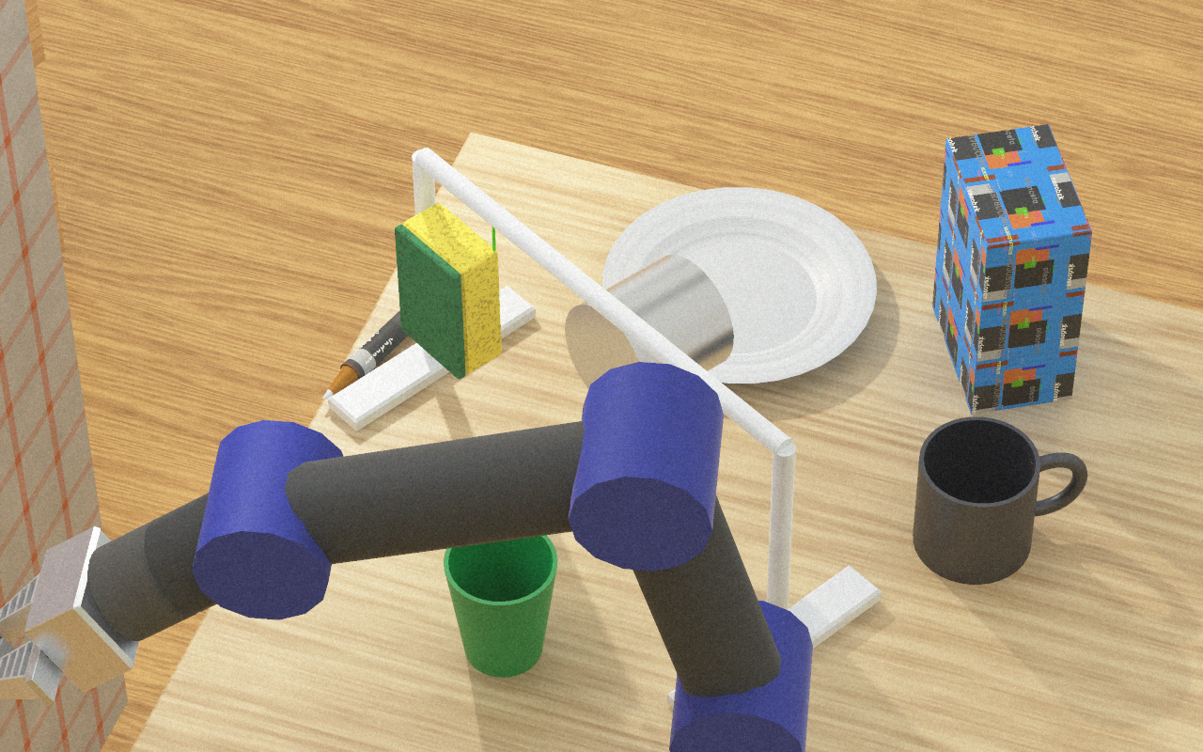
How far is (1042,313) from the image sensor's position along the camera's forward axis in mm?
2600

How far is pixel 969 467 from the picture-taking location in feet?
8.489

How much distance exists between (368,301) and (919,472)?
143.6 centimetres

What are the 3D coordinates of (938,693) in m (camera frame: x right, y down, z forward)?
(0.214, 0.201, 2.498)

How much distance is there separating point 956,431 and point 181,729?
535mm

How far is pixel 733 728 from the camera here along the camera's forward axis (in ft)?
7.476

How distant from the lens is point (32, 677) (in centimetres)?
229.6

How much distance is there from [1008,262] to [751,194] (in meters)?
0.281

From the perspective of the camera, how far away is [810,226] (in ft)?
9.073

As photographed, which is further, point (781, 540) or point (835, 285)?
point (835, 285)

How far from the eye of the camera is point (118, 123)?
4.068m

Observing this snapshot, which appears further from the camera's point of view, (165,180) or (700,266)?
(165,180)

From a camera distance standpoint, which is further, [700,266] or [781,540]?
[700,266]

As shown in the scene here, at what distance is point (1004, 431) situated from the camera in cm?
255.4

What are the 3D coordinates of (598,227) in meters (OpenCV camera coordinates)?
(-0.002, -0.105, 2.784)

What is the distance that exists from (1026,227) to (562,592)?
383 millimetres

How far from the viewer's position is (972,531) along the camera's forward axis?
8.271 ft

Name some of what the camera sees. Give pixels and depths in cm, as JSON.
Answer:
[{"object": "cup", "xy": [502, 601], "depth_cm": 252.9}, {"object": "marker", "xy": [368, 355], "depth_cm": 267.9}]
